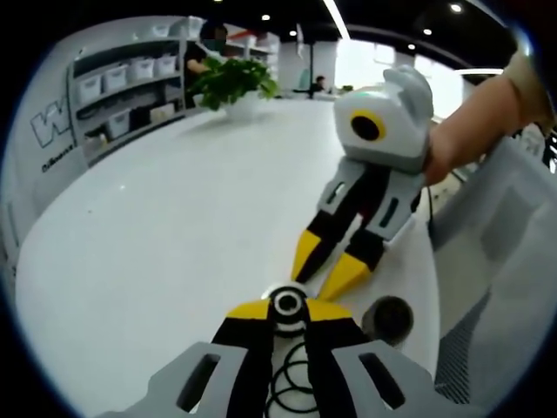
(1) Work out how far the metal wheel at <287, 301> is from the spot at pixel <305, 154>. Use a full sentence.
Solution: From the metal wheel at <287, 301> to the spot at pixel <305, 154> it is 32.4 centimeters.
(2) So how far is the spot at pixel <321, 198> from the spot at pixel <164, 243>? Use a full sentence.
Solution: The segment joining the spot at pixel <321, 198> and the spot at pixel <164, 243> has a length of 18.6 centimeters.
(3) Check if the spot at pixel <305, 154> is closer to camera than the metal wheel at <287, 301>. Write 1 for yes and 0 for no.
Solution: 0
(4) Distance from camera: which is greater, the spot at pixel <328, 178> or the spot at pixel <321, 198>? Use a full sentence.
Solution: Depth comparison of the spot at pixel <328, 178> and the spot at pixel <321, 198>: the farther is the spot at pixel <328, 178>.
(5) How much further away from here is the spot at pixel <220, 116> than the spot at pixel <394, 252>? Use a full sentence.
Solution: The difference in camera distance, the spot at pixel <220, 116> minus the spot at pixel <394, 252>, is 67.4 centimeters.
